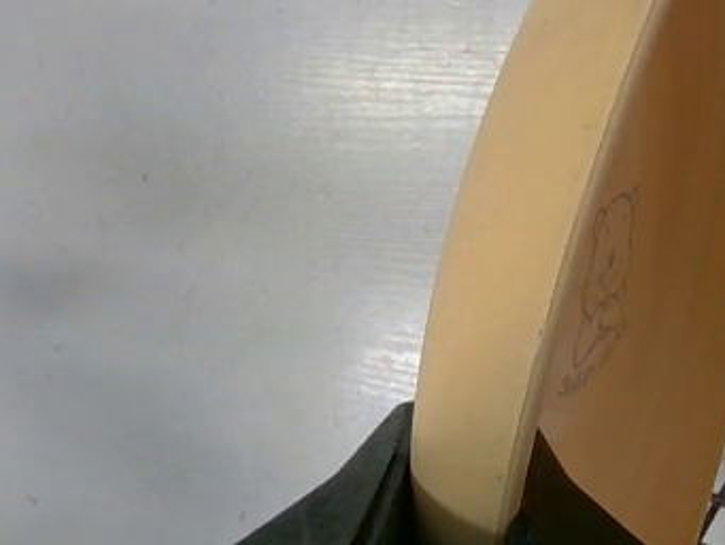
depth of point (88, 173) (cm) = 46.6
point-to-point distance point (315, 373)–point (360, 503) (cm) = 30.7
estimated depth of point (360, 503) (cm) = 9.7
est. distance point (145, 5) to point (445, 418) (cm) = 38.1
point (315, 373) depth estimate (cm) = 40.2
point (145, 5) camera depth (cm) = 43.0
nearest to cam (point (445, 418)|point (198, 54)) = point (445, 418)
